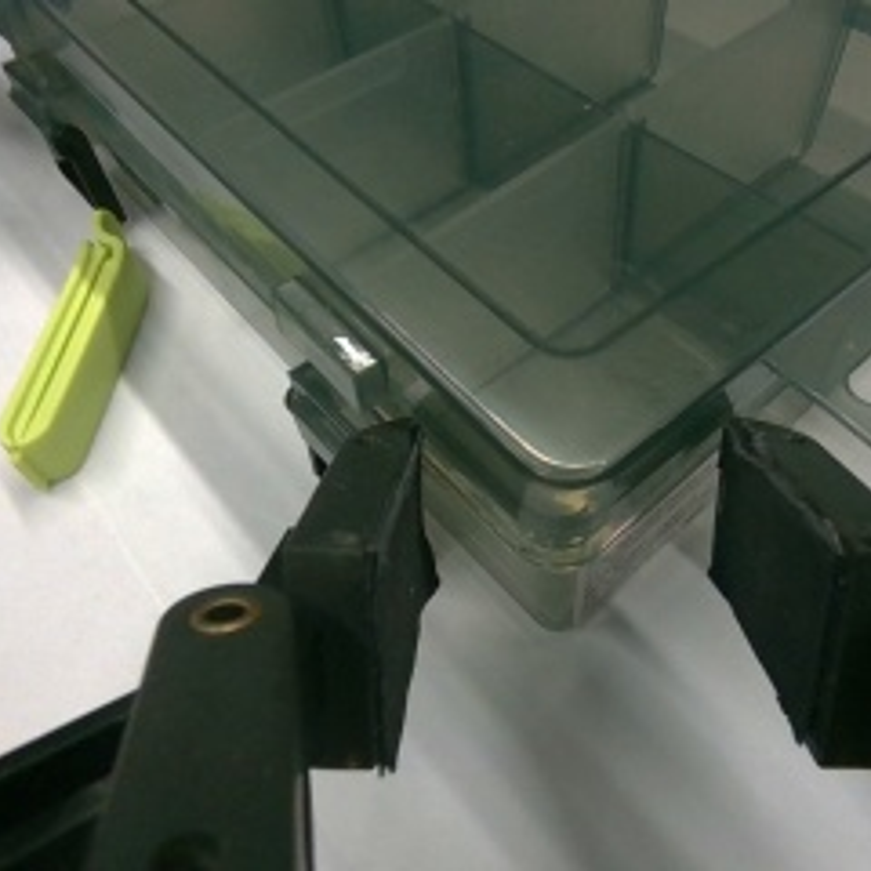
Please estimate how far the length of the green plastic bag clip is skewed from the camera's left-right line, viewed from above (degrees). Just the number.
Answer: 87
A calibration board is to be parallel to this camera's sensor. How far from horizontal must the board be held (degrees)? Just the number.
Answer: 35
